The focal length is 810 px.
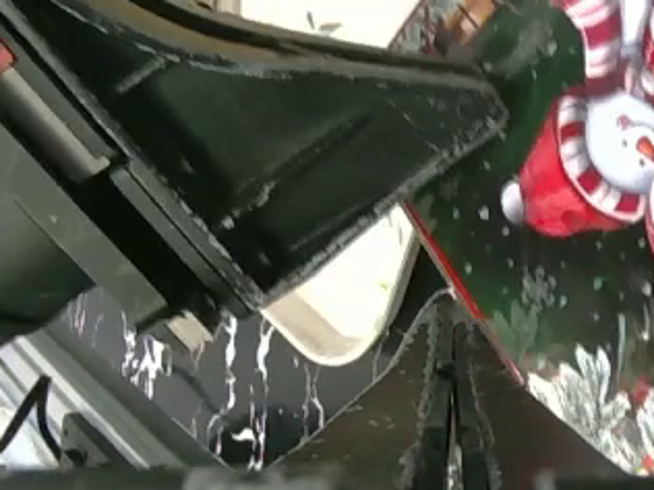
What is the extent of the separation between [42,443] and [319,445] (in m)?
0.63

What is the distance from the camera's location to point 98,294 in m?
0.62

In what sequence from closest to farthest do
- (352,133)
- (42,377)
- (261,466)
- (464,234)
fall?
(261,466), (352,133), (464,234), (42,377)

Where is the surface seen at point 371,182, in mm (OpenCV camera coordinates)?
(12, -16, 210)

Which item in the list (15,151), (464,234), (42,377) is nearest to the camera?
(15,151)

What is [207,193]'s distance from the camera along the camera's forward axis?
0.20 metres

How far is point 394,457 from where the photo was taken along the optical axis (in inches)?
3.27

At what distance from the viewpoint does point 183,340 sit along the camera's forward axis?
20.0 centimetres

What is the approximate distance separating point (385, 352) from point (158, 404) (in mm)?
446

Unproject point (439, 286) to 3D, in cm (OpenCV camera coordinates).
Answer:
(4.7, 1.7, 33.3)

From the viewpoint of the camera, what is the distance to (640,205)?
185 millimetres

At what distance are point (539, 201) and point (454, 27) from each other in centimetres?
6.2

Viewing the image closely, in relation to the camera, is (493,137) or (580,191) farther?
(493,137)

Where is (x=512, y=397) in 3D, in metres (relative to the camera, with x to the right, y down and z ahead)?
(0.023, 0.019, 0.098)

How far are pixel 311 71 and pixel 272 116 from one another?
0.049 feet

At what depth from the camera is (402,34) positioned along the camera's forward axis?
250 millimetres

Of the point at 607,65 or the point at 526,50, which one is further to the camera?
the point at 526,50

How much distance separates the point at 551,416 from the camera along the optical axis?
0.09 meters

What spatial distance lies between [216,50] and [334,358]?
194mm

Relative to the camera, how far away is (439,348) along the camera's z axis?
0.12m

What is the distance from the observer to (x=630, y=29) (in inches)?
7.46

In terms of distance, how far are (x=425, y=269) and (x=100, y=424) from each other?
0.35 m
